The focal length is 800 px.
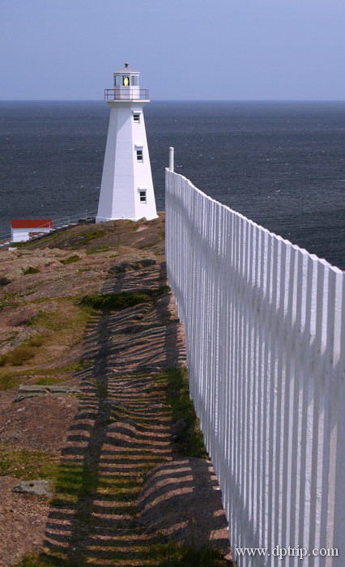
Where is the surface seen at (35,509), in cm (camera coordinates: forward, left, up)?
(599, 103, -169)

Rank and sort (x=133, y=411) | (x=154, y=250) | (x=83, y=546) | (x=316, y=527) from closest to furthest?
(x=316, y=527)
(x=83, y=546)
(x=133, y=411)
(x=154, y=250)

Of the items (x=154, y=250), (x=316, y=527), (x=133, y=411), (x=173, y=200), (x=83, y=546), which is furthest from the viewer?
(x=154, y=250)

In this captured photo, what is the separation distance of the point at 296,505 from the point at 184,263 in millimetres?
6394

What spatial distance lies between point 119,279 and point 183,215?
6211 millimetres

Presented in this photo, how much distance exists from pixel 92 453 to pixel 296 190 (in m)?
67.2

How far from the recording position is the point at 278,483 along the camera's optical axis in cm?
409

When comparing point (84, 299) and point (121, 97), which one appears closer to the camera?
point (84, 299)

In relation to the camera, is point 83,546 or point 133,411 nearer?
point 83,546

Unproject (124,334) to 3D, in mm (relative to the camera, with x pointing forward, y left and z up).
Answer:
(11773, 709, -756)

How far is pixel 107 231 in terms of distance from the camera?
3372 centimetres

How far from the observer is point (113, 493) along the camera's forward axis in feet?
20.9

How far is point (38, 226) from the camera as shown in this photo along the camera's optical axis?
46.4m

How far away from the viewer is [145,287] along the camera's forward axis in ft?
47.0

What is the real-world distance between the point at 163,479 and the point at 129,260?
1279 centimetres

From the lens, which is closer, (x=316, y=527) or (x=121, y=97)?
(x=316, y=527)

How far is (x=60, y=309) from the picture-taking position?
48.1 feet

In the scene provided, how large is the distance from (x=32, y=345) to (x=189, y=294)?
4.76 m

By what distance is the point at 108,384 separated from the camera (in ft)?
30.4

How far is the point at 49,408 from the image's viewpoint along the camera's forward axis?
7.95 metres

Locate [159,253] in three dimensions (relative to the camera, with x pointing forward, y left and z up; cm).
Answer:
(2094, 35, 79)

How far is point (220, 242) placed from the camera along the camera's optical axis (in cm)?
596

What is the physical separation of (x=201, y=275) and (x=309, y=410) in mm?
3932
